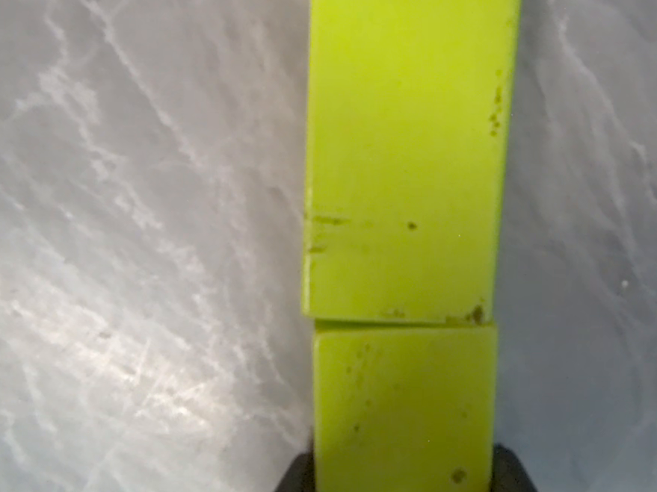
What distance separates the long green brick at (408, 88) from the camera, in m? Roughly is fine.
Answer: About 0.07 metres
Could you estimate how far the surface at (42, 110) is from the camera, in m? Roughly is fine.
Answer: About 0.09 metres
From this vantage point, how far off is the short green block at (404, 390), in m? Roughly is fine.
Answer: About 0.08 metres
the surface at (578, 487) further from lens than the surface at (581, 54)
Return a boolean.
Answer: True
Depth of the surface at (182, 436) from the viewer, in m? Roughly is fine.
Answer: About 0.10 metres
is the surface at (526, 143) further away than 0.1 metres from cam
Return a boolean.
Answer: False
